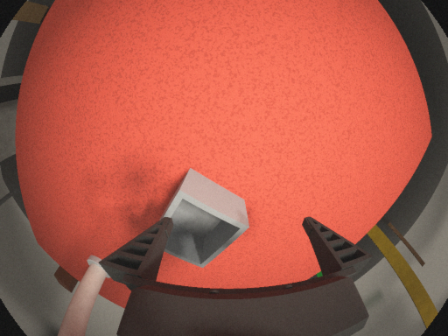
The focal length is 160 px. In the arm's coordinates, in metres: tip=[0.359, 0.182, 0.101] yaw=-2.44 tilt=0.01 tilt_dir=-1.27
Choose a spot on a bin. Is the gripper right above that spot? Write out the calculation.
Bin: at (200, 227)
Going straight down, the gripper lands at: (234, 175)
Gap right in the picture ~ -0.047 m
Gap up in the picture ~ -0.088 m
Picture right, in the arm's axes = (cos(yaw), sin(yaw)) = (cos(-2.44), sin(-2.44)) = (-0.764, -0.645)
Picture up, in the arm's axes = (-sin(yaw), cos(yaw)) = (0.645, -0.764)
Move = gap right * picture right + gap up * picture up = -0.047 * (-0.764, -0.645) + (-0.088) * (0.645, -0.764) = (-0.021, 0.098) m
Goal = tip + move = (0.359, 0.182) + (-0.021, 0.098) = (0.338, 0.280) m
Length of the move = sqrt((-0.021)**2 + 0.098**2) = 0.100 m
Lined up (within 0.02 m)? 0.100 >= 0.02, so no
